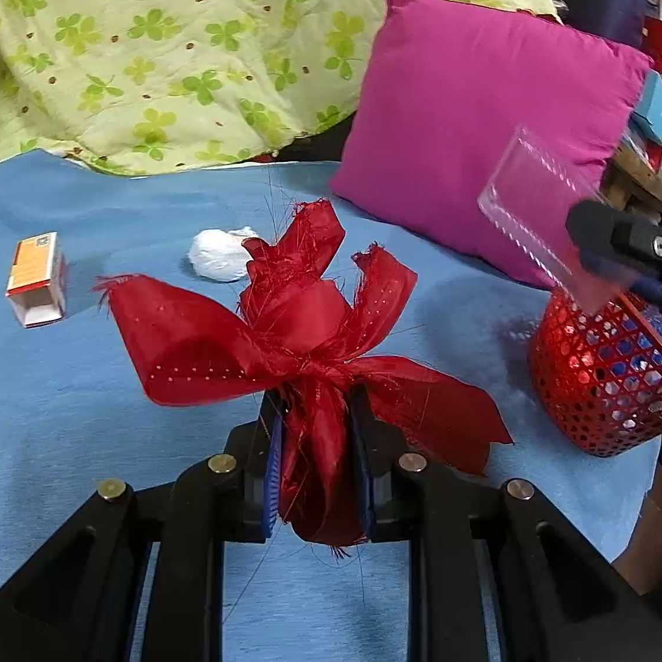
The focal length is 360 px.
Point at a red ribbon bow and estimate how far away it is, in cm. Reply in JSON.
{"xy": [300, 323], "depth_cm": 11.5}
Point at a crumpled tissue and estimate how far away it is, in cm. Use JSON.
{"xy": [218, 256], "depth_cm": 32.2}
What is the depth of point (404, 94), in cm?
39.9
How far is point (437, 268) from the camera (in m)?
0.420
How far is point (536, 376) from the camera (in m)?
0.281
